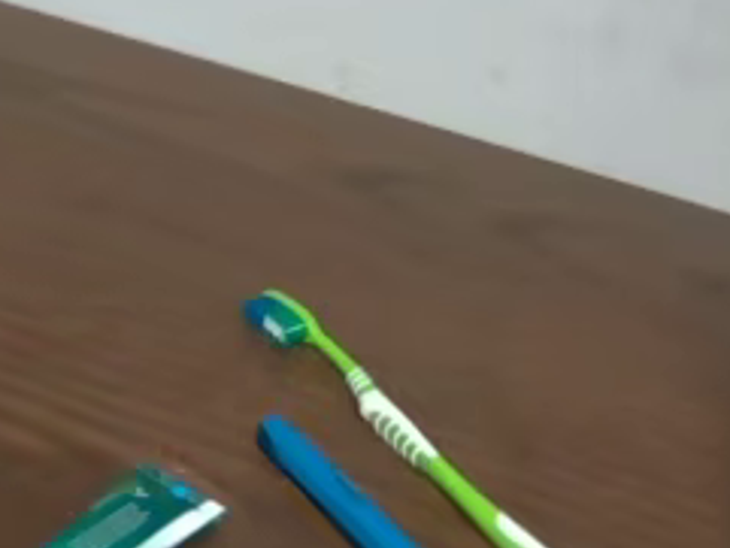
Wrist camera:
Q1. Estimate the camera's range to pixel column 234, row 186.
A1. 0.496 m

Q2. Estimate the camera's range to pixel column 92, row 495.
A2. 0.311 m

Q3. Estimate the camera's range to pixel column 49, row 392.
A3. 0.344 m

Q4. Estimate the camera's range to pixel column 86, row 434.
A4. 0.333 m

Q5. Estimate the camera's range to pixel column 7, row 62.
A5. 0.547 m

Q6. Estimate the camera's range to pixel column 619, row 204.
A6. 0.595 m

